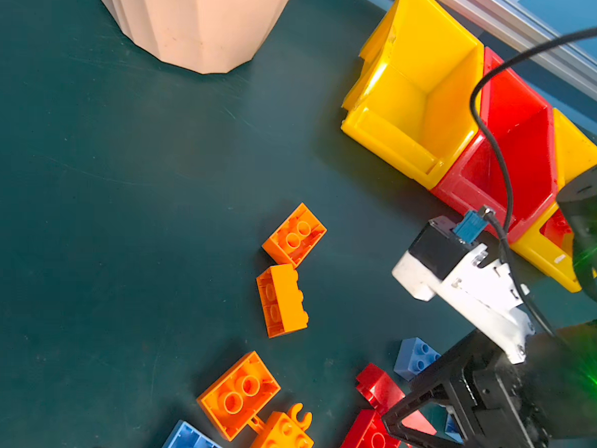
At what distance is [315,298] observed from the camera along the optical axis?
301 mm

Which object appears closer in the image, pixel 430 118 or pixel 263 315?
pixel 263 315

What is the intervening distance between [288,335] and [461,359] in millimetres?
128

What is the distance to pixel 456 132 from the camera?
377 mm

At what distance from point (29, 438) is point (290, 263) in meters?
0.194

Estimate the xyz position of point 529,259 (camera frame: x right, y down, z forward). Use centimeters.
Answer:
(27.3, 4.3, 42.1)

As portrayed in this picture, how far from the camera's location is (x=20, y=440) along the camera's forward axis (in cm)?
17.5

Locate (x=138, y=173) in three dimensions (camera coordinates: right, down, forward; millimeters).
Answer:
(-128, -35, 268)

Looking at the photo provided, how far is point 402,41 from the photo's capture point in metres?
0.446

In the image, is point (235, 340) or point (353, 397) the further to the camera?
point (353, 397)

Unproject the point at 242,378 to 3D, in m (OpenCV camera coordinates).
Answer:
(-0.040, 0.102, 0.228)

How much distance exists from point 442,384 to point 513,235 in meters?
0.251

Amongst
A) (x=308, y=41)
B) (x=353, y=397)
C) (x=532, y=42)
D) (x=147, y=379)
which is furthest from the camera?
(x=532, y=42)

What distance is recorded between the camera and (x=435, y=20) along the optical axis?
0.424m

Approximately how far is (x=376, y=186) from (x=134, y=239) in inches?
10.06

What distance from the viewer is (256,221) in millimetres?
302

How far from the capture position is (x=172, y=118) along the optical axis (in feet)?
0.985

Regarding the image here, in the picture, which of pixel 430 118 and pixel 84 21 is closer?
pixel 84 21

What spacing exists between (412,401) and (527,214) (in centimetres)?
26.8

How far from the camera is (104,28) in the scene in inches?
11.85

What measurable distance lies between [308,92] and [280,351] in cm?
26.1

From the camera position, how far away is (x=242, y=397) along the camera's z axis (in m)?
0.229

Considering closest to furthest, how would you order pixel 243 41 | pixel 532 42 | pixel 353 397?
1. pixel 353 397
2. pixel 243 41
3. pixel 532 42
